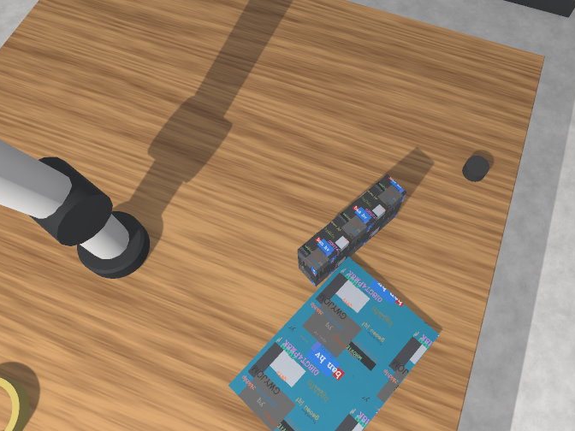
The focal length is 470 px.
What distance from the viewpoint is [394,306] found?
2.140 ft

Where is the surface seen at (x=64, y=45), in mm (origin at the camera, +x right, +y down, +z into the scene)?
(-401, -307, 873)

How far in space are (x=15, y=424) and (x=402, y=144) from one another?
0.67 m

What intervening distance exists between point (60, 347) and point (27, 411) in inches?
3.34

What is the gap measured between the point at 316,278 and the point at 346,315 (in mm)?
71

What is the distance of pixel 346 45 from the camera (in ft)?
2.78

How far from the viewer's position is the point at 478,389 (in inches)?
51.74

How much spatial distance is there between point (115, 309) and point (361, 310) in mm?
347

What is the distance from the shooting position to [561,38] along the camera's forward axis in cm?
178.4

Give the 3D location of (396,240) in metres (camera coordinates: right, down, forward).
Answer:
(0.165, 0.038, 0.702)

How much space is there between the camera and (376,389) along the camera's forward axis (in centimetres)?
61.2

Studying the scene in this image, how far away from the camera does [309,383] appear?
0.62 m

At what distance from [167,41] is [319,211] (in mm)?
433

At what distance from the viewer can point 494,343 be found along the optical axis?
136.0cm

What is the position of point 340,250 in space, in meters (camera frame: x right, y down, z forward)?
(0.070, 0.045, 0.614)

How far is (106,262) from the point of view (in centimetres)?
67.2

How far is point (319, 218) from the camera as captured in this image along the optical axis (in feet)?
2.37

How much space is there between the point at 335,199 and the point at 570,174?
121.8cm
